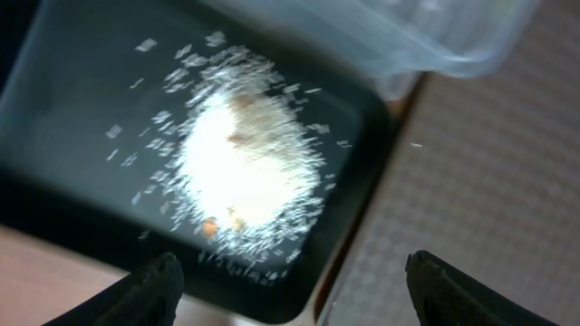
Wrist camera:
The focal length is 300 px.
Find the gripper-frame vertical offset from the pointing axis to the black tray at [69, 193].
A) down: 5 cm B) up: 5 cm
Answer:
A) down: 5 cm
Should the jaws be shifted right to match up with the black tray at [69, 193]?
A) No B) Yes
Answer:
A) No
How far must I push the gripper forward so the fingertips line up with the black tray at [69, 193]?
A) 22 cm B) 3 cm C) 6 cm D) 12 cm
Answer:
D) 12 cm
